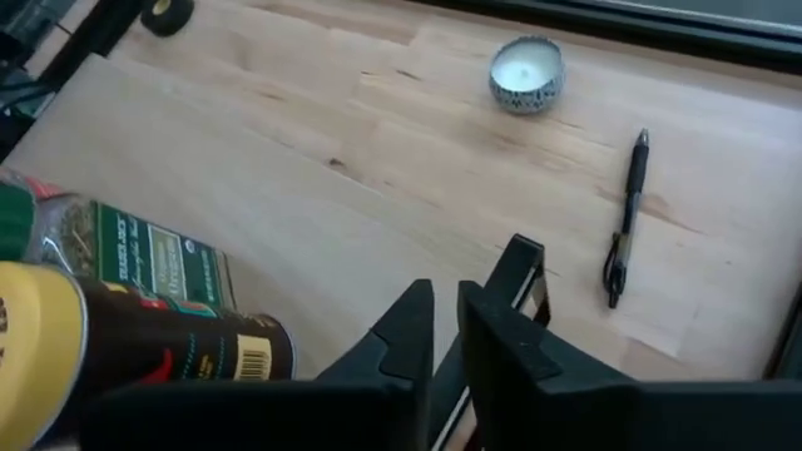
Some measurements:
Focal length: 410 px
Q1. Which of the image's two halves, right or left, should you print if you want the yellow-topped jar in the print?
(1) left
(2) right
A1. 1

Q2. Turning the camera which way, left or right, would fail to move the yellow-topped jar toward the centre of the frame?
(1) right
(2) left
A2. 1

